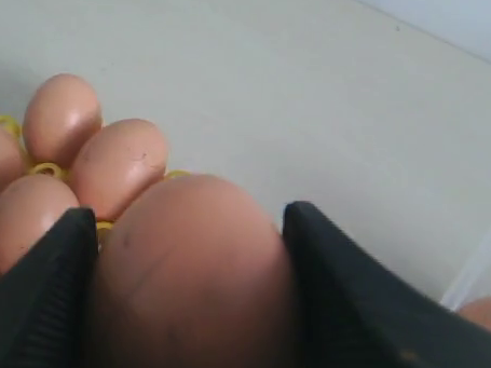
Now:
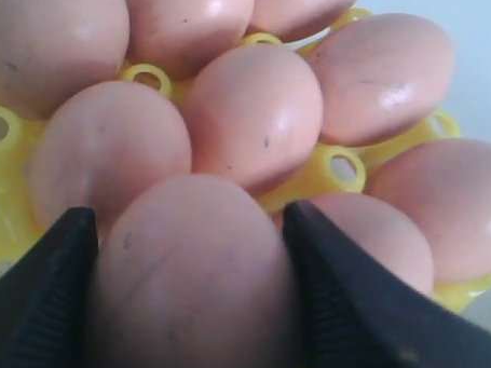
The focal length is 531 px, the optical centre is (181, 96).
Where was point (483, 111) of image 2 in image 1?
[327, 196]
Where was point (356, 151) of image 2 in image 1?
hidden
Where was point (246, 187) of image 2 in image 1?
hidden
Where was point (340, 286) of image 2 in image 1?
on the gripper
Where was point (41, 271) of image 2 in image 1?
on the gripper
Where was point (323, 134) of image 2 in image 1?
hidden
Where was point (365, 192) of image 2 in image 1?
hidden
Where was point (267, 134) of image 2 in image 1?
hidden
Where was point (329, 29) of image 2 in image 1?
hidden
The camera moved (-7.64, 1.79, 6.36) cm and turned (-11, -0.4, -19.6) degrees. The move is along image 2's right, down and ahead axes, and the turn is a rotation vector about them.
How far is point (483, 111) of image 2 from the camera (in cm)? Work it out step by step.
In image 1: (327, 196)
Lens distortion: small
Corrected for the turn = (327, 196) rotated by (11, 0.4, 19.6) degrees = (303, 137)
Parallax in x = 303 − 483 = -180 px
Pixels from centre = 303 − 181 = 122 px
Depth = (focal length × move right − pixels from centre × move ahead) / parallax = (531 × (-7.64) − 122 × 6.36) / (-180) = (-4056.84 − 775.92) / (-180) = -4832.76 / (-180) = 26.8 cm
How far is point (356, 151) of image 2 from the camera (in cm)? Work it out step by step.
In image 1: hidden, so can't triangulate
Depth by eye ≈ 18.0 cm
